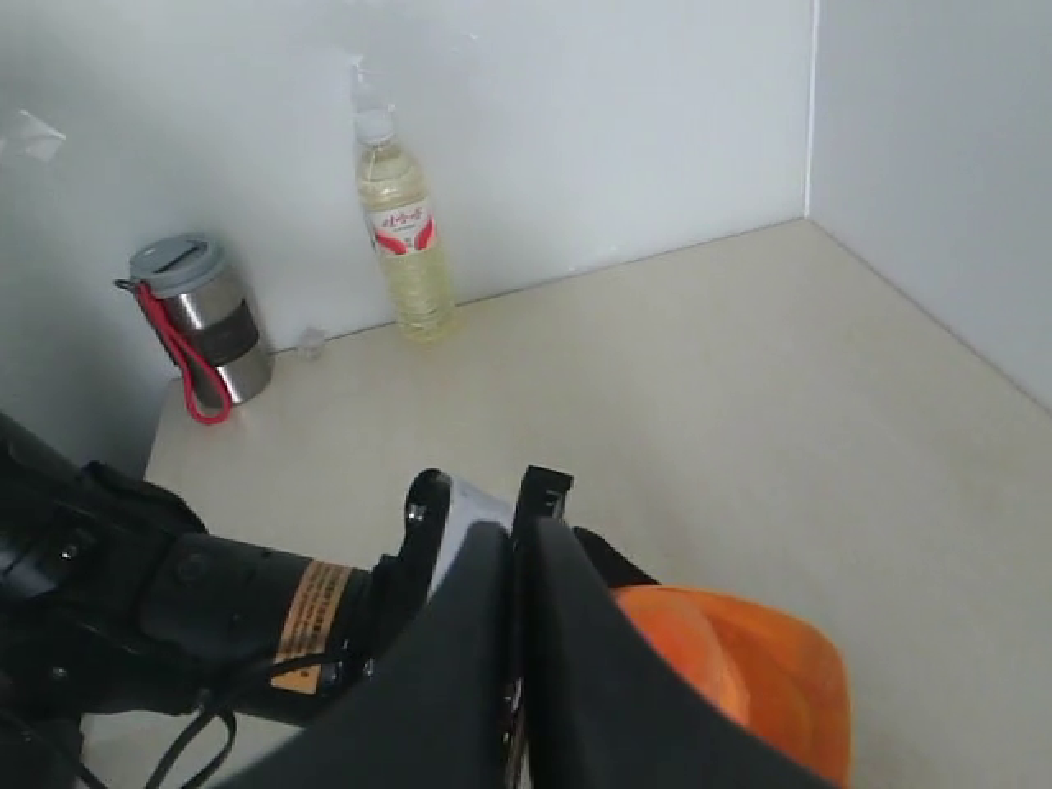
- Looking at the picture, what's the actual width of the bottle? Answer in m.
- 0.060 m.
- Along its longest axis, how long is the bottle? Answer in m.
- 0.260 m.
